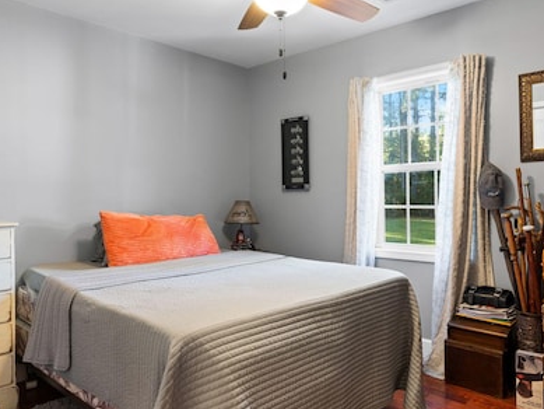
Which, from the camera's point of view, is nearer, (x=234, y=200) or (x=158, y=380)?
(x=158, y=380)

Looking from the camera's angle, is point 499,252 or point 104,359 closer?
point 104,359

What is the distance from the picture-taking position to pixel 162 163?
3.86 metres

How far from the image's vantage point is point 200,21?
3.32m

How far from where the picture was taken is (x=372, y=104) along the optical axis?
3.55 metres

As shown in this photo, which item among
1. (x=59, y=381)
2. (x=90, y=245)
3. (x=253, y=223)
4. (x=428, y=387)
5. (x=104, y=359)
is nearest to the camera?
(x=104, y=359)

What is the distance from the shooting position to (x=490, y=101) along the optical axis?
9.73ft

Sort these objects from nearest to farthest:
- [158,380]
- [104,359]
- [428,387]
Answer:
1. [158,380]
2. [104,359]
3. [428,387]

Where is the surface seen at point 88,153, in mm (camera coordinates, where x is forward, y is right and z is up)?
(3398, -1345, 378)

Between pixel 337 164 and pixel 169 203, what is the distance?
1458 millimetres

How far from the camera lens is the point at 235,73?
4.43m

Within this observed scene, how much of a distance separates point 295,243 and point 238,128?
1.26 metres

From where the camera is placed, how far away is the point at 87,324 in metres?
2.07

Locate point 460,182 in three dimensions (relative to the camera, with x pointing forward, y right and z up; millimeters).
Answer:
(3004, 1259, 145)

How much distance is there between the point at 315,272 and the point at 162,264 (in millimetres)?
1010

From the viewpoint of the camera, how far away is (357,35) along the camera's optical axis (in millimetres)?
3616

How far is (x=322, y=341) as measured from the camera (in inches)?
78.2

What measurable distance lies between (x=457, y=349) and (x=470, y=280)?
49 centimetres

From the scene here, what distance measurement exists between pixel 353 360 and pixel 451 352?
3.51ft

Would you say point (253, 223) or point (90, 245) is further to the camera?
point (253, 223)

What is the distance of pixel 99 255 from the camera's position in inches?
126

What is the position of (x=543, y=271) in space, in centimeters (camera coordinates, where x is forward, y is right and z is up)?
(256, 154, -38)

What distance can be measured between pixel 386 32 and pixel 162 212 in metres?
2.30
